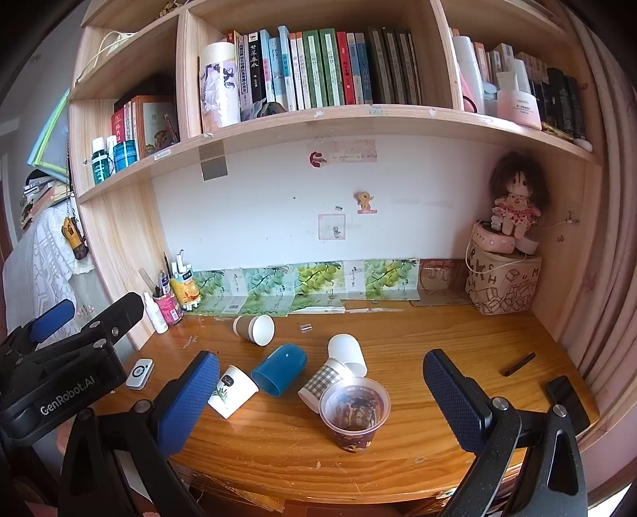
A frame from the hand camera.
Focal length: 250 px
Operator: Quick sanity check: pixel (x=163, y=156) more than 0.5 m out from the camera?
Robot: No.
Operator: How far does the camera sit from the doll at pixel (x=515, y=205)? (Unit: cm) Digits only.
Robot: 44.7
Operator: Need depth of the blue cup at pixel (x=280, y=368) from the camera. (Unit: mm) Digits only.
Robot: 422
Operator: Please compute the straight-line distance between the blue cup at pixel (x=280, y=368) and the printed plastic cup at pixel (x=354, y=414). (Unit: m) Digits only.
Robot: 0.158
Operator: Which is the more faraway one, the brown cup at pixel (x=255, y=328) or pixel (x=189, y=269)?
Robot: pixel (x=189, y=269)
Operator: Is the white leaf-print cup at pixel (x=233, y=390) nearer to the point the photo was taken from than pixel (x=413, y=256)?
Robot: Yes.
